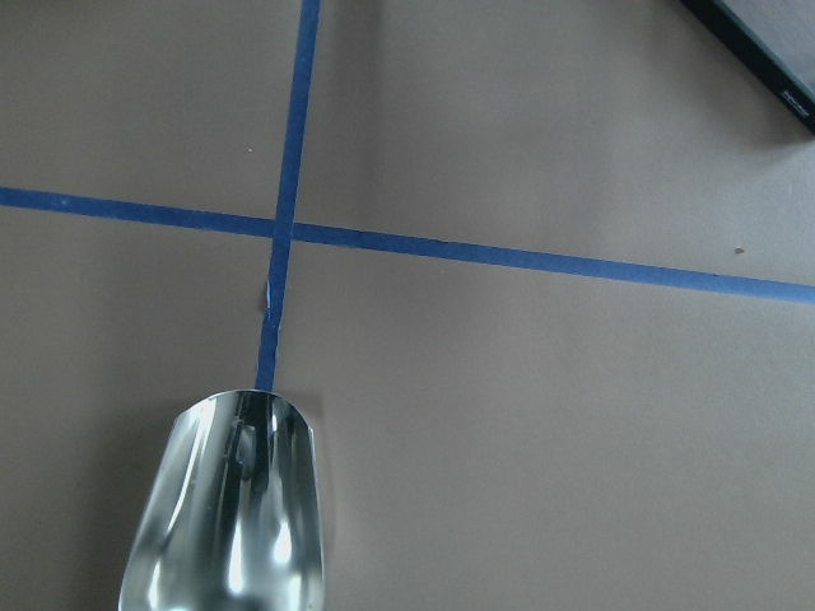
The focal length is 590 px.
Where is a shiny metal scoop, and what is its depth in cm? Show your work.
Pixel: (227, 537)
Opposite edges: (148, 500), (317, 500)
Apparent span = 317 - 148 = 169 px
Actual span ~ 8.5 cm
Depth = focal length * actual span / apparent span = 590 * 8.5 / 169 = 29.7 cm
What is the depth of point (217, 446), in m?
0.307
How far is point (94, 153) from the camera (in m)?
0.320
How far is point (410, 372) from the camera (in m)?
0.329
